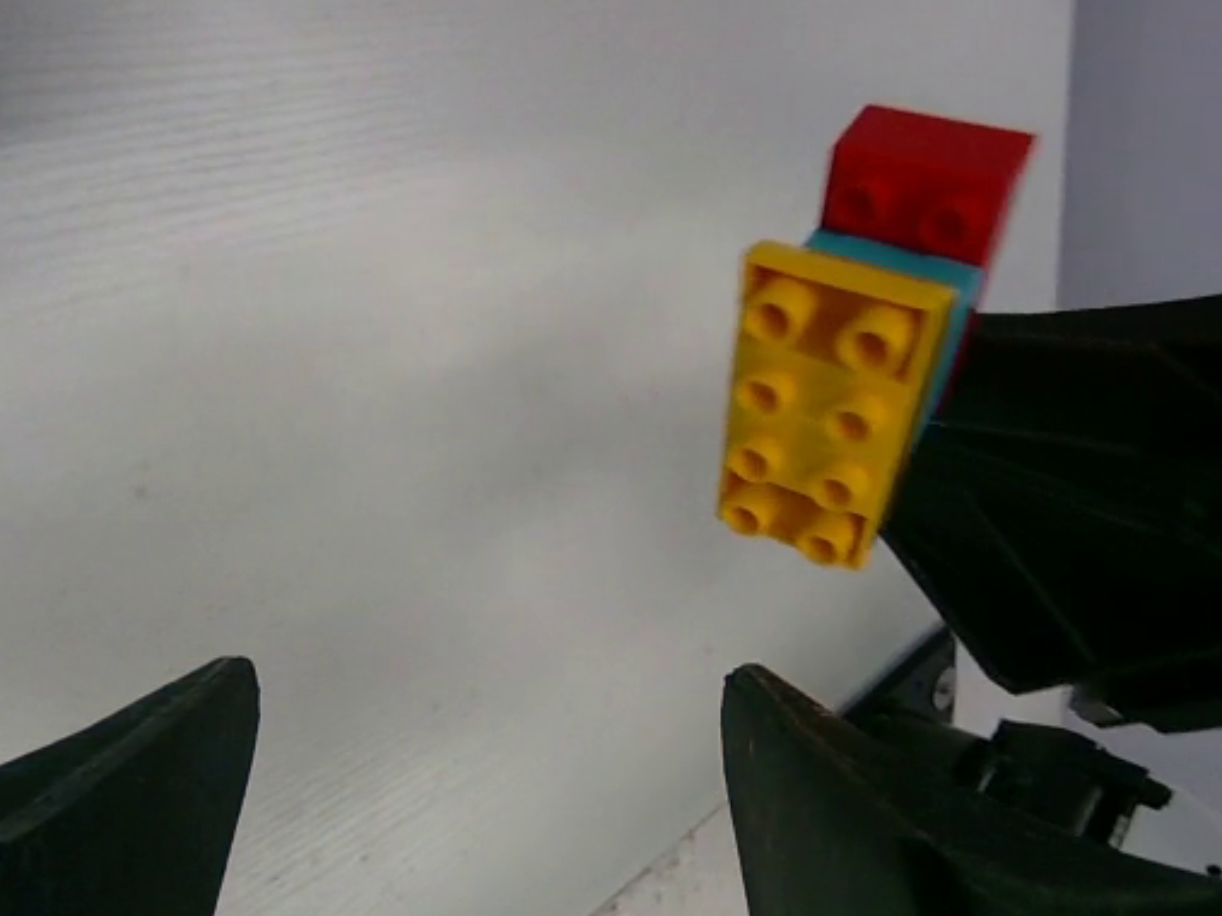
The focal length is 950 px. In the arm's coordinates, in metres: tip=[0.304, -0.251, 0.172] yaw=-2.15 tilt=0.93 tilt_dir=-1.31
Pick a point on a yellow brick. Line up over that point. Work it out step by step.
Yellow brick: pixel (839, 341)
Going straight down, the gripper lands at: (131, 536)
Gap right in the image ≈ 0.051 m
Gap up in the image ≈ 0.053 m
Image right, in the arm's axes = (cos(yaw), sin(yaw)) = (cos(-2.15), sin(-2.15)) = (-0.547, -0.837)
Image up, in the arm's axes = (-sin(yaw), cos(yaw)) = (0.837, -0.547)
Move = gap right × image right + gap up × image up = 0.051 × (-0.547, -0.837) + 0.053 × (0.837, -0.547) = (0.016, -0.072) m
Goal = tip + move = (0.304, -0.251) + (0.016, -0.072) = (0.320, -0.323) m
Distance to move = √(0.016² + (-0.072)²) = 0.074 m
Already lined up (within 0.02 m)? 0.074 ≥ 0.02, so no
